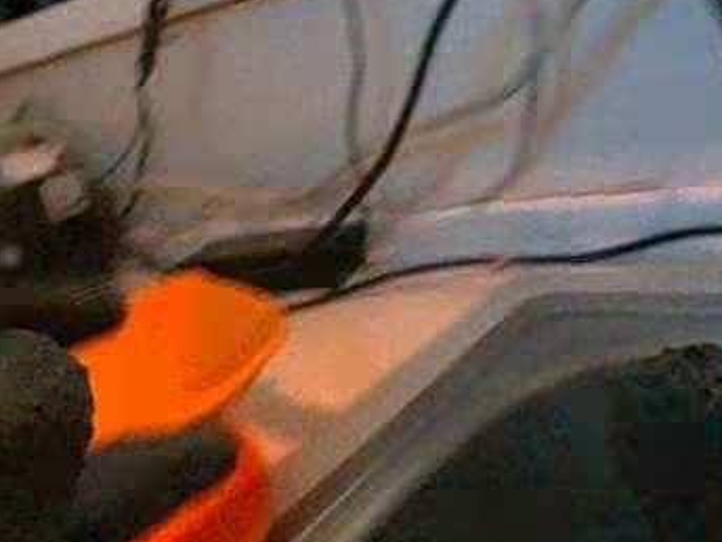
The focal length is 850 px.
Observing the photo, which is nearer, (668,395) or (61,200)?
(668,395)

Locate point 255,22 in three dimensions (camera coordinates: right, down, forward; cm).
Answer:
(-7.4, -16.9, 57.8)

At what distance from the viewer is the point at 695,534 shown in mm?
85

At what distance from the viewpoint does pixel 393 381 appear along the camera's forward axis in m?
0.421

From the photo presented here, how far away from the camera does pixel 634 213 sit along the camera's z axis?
485 mm

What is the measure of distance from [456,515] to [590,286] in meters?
0.176

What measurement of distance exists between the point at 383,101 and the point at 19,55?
0.388 m

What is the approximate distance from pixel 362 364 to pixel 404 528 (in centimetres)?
13.7

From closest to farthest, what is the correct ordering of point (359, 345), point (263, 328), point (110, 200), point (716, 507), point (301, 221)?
point (716, 507) → point (263, 328) → point (359, 345) → point (301, 221) → point (110, 200)

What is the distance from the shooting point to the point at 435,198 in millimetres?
558

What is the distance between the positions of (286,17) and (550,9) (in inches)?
7.15

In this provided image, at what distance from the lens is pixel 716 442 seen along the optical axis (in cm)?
8.3

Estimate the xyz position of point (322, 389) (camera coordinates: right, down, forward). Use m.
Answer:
(-0.021, 0.062, 0.430)

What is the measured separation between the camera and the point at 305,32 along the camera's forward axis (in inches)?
21.88

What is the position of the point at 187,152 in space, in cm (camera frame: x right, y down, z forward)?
(-14.0, -9.4, 67.1)

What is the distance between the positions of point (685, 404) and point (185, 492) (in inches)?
5.89

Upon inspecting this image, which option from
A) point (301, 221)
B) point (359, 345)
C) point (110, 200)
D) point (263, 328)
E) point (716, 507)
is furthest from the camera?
point (110, 200)

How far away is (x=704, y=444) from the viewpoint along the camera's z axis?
0.085 m

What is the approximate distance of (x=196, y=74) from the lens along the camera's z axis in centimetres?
62.9

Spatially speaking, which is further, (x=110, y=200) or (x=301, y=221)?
(x=110, y=200)

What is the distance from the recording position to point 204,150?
657 millimetres

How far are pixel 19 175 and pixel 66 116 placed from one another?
0.085 metres
